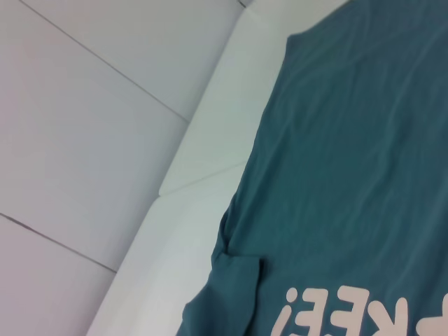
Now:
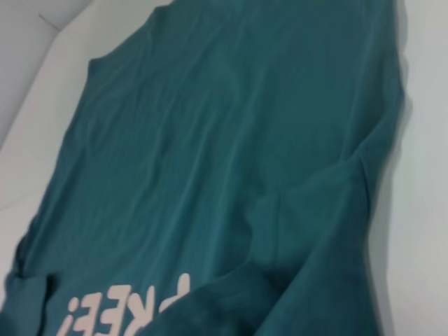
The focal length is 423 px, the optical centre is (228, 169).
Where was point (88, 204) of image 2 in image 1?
[298, 190]
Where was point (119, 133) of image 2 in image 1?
[331, 115]
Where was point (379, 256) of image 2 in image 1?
out of view
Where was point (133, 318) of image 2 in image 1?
[377, 329]
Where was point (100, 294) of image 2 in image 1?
[327, 291]
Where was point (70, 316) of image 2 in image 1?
[289, 307]
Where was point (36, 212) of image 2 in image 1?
[237, 190]
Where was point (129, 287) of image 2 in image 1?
[367, 292]
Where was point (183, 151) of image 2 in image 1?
[432, 142]
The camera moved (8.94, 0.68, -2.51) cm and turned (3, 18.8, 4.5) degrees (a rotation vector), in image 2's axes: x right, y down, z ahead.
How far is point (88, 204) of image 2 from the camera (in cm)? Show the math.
Match in image 1: (298, 190)
Lens distortion: small
Corrected for the turn = (298, 190) rotated by (-3, -18.8, -4.5) degrees = (160, 212)
Shift in x = 160 - 88 = 72 px
Pixels from centre = 160 - 228 = -68 px
Depth = (focal length * move right - pixels from centre * move ahead) / shift = (423 * 8.94 - (-68) * (-2.51)) / 72 = (3781.62 - 170.68) / 72 = 3610.94 / 72 = 50.2 cm
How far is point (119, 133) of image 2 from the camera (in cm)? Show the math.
Match in image 1: (331, 115)
Lens distortion: small
Corrected for the turn = (331, 115) rotated by (-3, -18.8, -4.5) degrees = (187, 136)
Shift in x = 187 - 119 = 68 px
Pixels from centre = 187 - 228 = -41 px
Depth = (focal length * move right - pixels from centre * move ahead) / shift = (423 * 8.94 - (-41) * (-2.51)) / 68 = (3781.62 - 102.91) / 68 = 3678.71 / 68 = 54.1 cm
